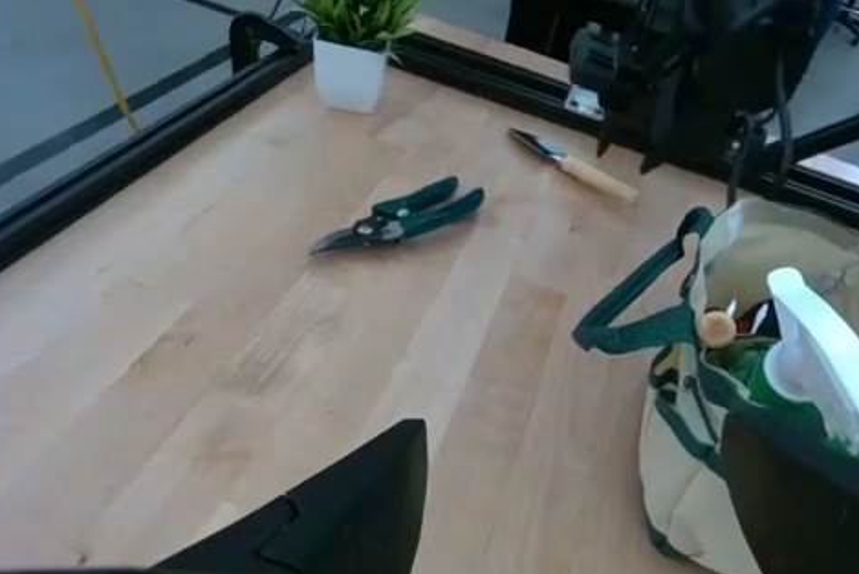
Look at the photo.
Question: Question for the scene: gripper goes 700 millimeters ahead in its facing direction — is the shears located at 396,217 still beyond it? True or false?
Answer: False.

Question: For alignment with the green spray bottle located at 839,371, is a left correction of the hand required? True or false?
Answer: False.

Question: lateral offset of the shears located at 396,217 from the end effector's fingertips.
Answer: Left by 108 millimeters.

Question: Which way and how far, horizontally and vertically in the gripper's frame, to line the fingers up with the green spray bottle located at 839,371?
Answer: Right by 95 millimeters; down by 21 millimeters.

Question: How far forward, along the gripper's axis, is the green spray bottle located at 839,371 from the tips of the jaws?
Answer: Approx. 78 millimeters.

